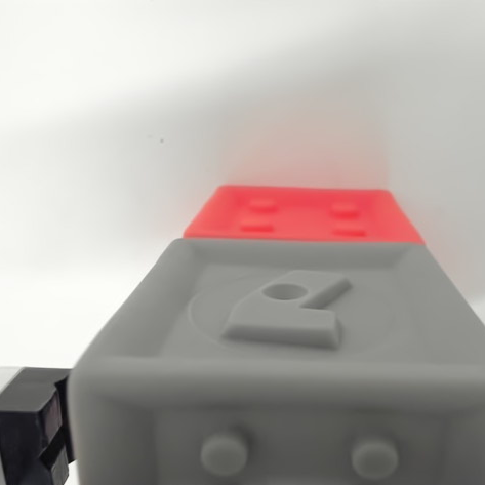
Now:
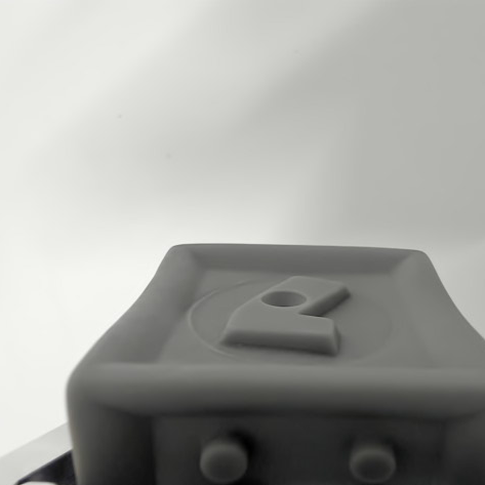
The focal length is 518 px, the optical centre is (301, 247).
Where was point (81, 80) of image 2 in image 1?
out of view
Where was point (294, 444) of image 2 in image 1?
moved
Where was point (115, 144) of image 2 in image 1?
out of view
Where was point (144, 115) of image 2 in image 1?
out of view
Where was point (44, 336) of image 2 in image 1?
out of view
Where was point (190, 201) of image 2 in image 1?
out of view
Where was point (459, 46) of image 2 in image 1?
out of view
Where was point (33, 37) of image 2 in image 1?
out of view
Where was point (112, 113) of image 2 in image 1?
out of view
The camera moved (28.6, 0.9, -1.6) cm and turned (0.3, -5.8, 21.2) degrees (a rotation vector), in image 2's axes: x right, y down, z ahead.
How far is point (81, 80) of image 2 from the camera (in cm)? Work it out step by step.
In image 1: out of view, so can't triangulate
Depth by eye ≈ 17.2 cm
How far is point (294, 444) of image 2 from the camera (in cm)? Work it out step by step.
In image 1: it moved, so can't triangulate
Depth by eye ≈ 7.2 cm
